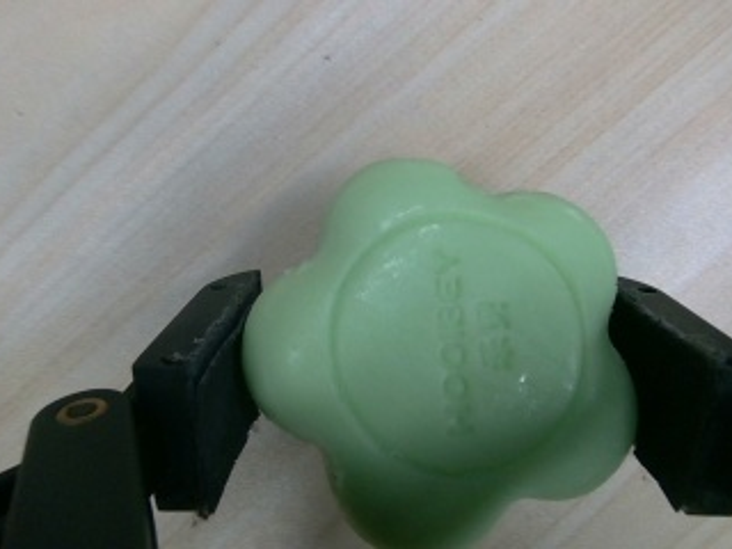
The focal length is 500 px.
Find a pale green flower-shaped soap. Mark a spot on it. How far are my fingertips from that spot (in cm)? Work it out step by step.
Where the fingertips would meet: at (424, 307), depth ≈ 11.4 cm
Pale green flower-shaped soap: at (433, 362), depth ≈ 7.1 cm
Ahead = object depth - fingertip depth = 7.1 - 11.4 = -4.3 cm
Right of the fingertips ≈ -0.2 cm
Down from the fingertips ≈ 0.5 cm
Total distance = √(ahead² + right² + down²) = √((-4.3)² + (-0.2)² + 0.5²) = 4.3 cm
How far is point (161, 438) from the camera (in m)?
0.07
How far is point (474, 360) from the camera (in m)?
0.07
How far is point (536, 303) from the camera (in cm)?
7.2
